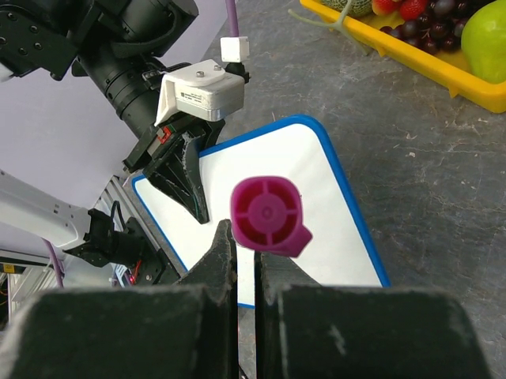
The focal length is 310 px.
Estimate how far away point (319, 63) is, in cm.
51.7
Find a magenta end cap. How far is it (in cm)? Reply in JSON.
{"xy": [266, 205], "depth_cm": 7.8}
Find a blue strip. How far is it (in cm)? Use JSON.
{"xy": [299, 118], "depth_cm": 21.8}
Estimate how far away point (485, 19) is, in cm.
30.3
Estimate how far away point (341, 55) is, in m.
0.492
